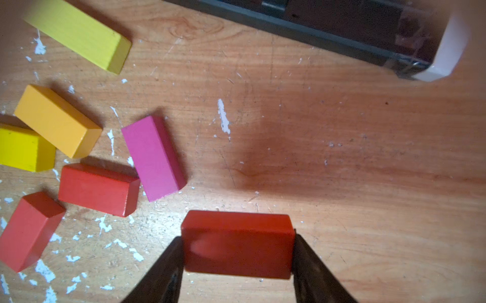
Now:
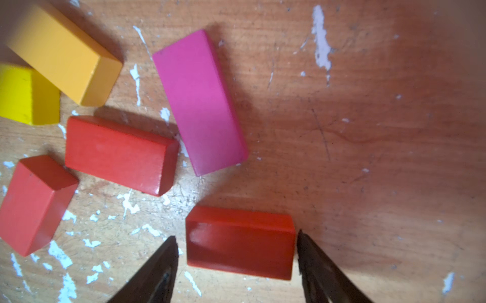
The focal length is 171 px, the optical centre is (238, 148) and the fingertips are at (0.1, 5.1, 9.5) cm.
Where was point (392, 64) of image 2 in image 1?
[262, 131]
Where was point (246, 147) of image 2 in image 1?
[181, 182]
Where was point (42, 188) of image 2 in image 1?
[38, 216]
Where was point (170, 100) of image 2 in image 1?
[132, 155]
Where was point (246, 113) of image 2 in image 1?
[183, 159]
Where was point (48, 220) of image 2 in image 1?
[39, 241]
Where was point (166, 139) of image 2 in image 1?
[131, 177]
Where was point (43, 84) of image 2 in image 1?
[45, 145]
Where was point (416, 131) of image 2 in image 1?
[280, 168]
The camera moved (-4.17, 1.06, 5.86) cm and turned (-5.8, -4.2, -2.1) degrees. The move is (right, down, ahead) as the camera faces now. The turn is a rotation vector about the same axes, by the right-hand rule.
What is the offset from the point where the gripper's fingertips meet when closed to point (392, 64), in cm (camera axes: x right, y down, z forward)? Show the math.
Same point in image 1: (262, 131)
Lens distortion: small
Without the rotation = (262, 131) rotated by (5.8, 4.2, 2.1) degrees = (276, 114)
Shift in x = 276 - 392 = -116 px
Pixels from centre = 276 - 238 = 38 px
Depth = (focal length × move right - pixels from centre × move ahead) / shift = (171 × (-4.17) - 38 × 5.86) / (-116) = (-713.07 - 222.68) / (-116) = -935.75 / (-116) = 8.1 cm
Right of the camera ≈ 7.3 cm
Down from the camera ≈ -3.7 cm
Offset = (right, down, depth) - fingertips = (7.3, -3.7, 8.1) - (0.1, 5.1, 9.5) = (7.2, -8.8, -1.4) cm
Would closing now pinch that exact spot? no
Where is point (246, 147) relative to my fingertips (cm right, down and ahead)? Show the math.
Same point in image 1: (181, 182)
Lens distortion: small
Without the rotation = (181, 182) rotated by (5.8, 4.2, 2.1) degrees = (194, 162)
Shift in x = 194 - 246 = -52 px
Pixels from centre = 194 - 238 = -44 px
Depth = (focal length × move right - pixels from centre × move ahead) / shift = (171 × (-4.17) - (-44) × 5.86) / (-52) = (-713.07 - (-257.84)) / (-52) = -455.23 / (-52) = 8.8 cm
Right of the camera = (x - centre x) × depth / focal length = (246 - 238) × 8.8 / 171 = 0.4 cm
Down from the camera = (y - centre y) × depth / focal length = (147 - 148) × 8.8 / 171 = -0.1 cm
Offset = (right, down, depth) - fingertips = (0.4, -0.1, 8.8) - (0.1, 5.1, 9.5) = (0.3, -5.2, -0.7) cm
Would closing now pinch that exact spot? no
